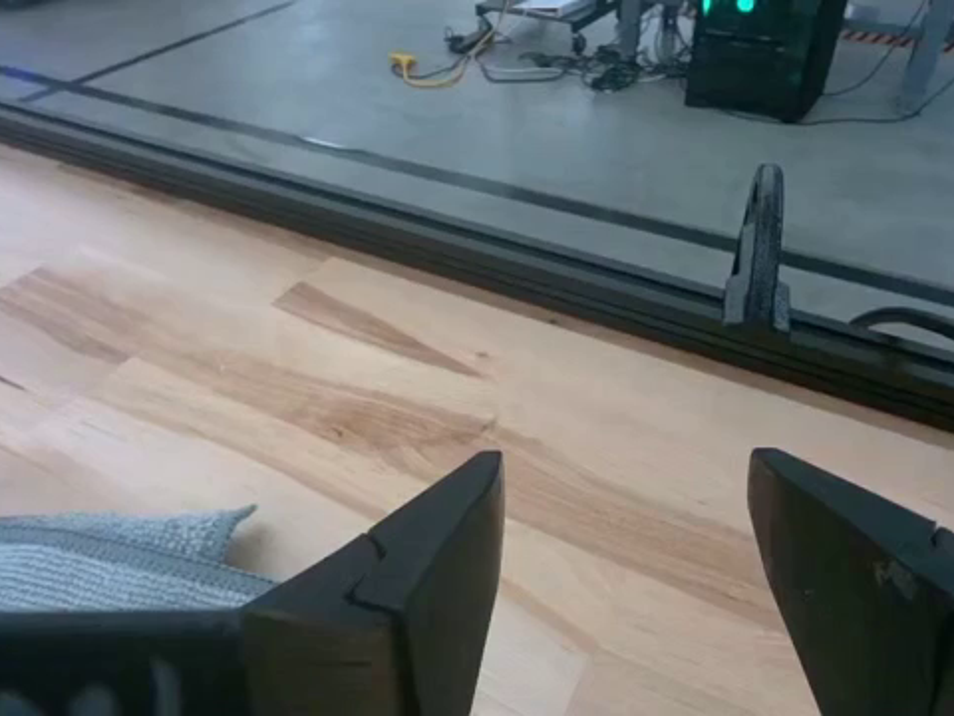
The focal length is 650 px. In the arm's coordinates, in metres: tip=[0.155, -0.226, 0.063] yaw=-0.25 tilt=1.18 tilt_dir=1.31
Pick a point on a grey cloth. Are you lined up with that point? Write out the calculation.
Grey cloth: at (8, 565)
Going straight down, the gripper lands at: (595, 670)
Error right in the image ≈ -0.155 m
Error up in the image ≈ 0.020 m
Image right, in the arm's axes = (cos(yaw), sin(yaw)) = (cos(-0.25), sin(-0.25)) = (0.969, -0.247)
Image up, in the arm's axes = (-sin(yaw), cos(yaw)) = (0.247, 0.969)
Move = error right × image right + error up × image up = -0.155 × (0.969, -0.247) + 0.020 × (0.247, 0.969) = (-0.145, 0.058) m
New position = tip + move = (0.155, -0.226) + (-0.145, 0.058) = (0.010, -0.168) m
Distance to move = √((-0.145)² + 0.058²) = 0.156 m
Lined up (within 0.02 m)? 0.156 ≥ 0.02, so no
